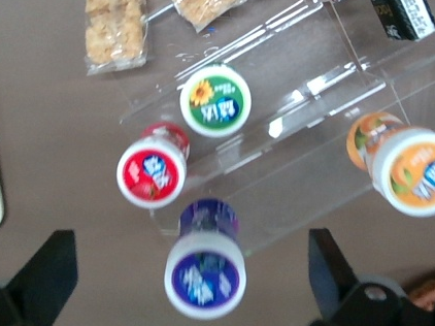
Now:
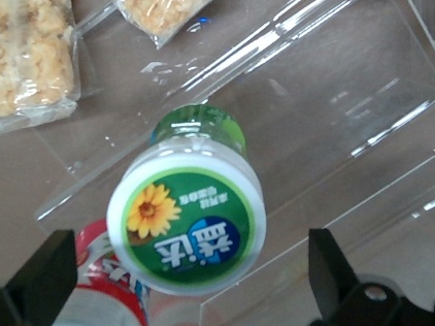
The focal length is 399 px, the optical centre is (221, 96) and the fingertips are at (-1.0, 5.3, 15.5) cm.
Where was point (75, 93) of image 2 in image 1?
[145, 54]
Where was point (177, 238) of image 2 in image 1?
[211, 106]
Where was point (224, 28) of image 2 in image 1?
[235, 25]
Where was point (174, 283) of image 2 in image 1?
[207, 128]
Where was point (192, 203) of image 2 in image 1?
[219, 90]
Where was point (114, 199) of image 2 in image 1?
[185, 86]
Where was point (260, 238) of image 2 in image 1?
[246, 112]
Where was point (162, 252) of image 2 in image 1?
[203, 112]
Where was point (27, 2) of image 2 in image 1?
out of view
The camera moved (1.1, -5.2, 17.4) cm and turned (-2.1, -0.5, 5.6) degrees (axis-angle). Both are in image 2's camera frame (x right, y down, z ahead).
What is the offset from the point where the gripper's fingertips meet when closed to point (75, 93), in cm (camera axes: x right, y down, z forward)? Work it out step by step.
In image 1: (145, 54)
Lens distortion: small
Without the rotation = (145, 54) rotated by (2.1, 0.5, -5.6) degrees = (144, 47)
Parallax in x = 144 − 75 = 69 px
Pixels from centre = 144 − 221 = -77 px
Depth = (focal length × move right − pixels from centre × move ahead) ÷ parallax = (399 × 1.1 − (-77) × 17.4) ÷ 69 = (438.9 − (-1339.8)) ÷ 69 = 1778.7 ÷ 69 = 25.8 cm
Right of the camera = (x − centre x) × depth ÷ focal length = (75 − 221) × 25.8 ÷ 399 = -9.4 cm
Down from the camera = (y − centre y) × depth ÷ focal length = (93 − 96) × 25.8 ÷ 399 = -0.2 cm
From the fingertips = (right, down, depth) − fingertips = (-9.4, -0.2, 25.8) − (-1.0, 5.3, 15.5) = (-8.4, -5.5, 10.3) cm
Is that point where the fingertips would close? no
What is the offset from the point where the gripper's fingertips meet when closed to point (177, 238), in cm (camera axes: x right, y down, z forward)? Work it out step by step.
In image 1: (211, 106)
Lens distortion: small
Without the rotation = (211, 106) rotated by (2.1, 0.5, -5.6) degrees = (215, 92)
Parallax in y = 92 − 238 = -146 px
Pixels from centre = 92 − 96 = -4 px
Depth = (focal length × move down − pixels from centre × move ahead) ÷ parallax = (399 × (-5.2) − (-4) × 17.4) ÷ (-146) = (-2074.8 − (-69.6)) ÷ (-146) = -2005.2 ÷ (-146) = 13.7 cm
Right of the camera = (x − centre x) × depth ÷ focal length = (177 − 221) × 13.7 ÷ 399 = -1.5 cm
Down from the camera = (y − centre y) × depth ÷ focal length = (238 − 96) × 13.7 ÷ 399 = 4.9 cm
From the fingertips = (right, down, depth) − fingertips = (-1.5, 4.9, 13.7) − (-1.0, 5.3, 15.5) = (-0.5, -0.4, -1.8) cm
Is that point where the fingertips would close? yes
